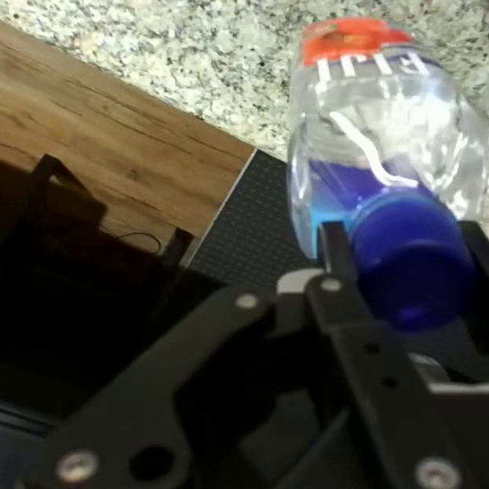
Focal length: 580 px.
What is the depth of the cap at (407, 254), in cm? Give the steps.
Real size ≈ 3.8 cm
Endpoints: (380, 195), (440, 326)
Apparent size = sqrt((440 - 380)^2 + (326 - 195)^2) = 144 px
Distance = focal length * real size / apparent size = 580 * 3.8 / 144 = 15.3 cm
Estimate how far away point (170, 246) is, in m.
1.73
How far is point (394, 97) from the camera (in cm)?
18.5
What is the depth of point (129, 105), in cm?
147.6
